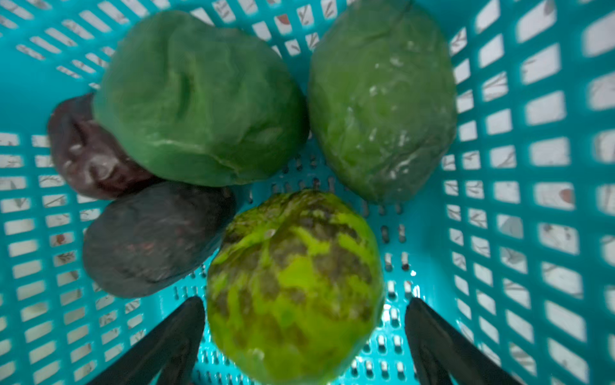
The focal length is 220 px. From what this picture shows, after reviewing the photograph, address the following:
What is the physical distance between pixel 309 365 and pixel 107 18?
0.489ft

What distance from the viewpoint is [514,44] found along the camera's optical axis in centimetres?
7.2

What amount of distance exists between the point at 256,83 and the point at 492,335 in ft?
0.490

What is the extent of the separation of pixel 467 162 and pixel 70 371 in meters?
0.241

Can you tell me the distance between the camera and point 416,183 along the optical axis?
0.085 meters

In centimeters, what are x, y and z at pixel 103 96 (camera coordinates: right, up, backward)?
(-7.1, 3.1, -7.6)

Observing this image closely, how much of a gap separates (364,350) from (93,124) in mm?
191

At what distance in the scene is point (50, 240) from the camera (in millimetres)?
124

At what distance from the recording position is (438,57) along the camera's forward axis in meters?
0.072

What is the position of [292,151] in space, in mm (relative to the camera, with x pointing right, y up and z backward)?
(-6, 18, -107)

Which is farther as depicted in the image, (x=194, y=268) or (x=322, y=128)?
(x=194, y=268)

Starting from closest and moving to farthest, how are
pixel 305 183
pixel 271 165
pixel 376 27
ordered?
1. pixel 376 27
2. pixel 271 165
3. pixel 305 183

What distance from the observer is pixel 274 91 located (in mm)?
89

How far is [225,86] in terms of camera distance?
3.11 inches

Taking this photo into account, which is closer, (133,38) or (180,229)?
(133,38)

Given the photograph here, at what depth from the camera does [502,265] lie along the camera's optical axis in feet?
0.294

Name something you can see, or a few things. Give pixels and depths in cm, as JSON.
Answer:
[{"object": "mottled green round fruit", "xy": [292, 287], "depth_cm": 6.9}]

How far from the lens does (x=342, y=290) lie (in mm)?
71
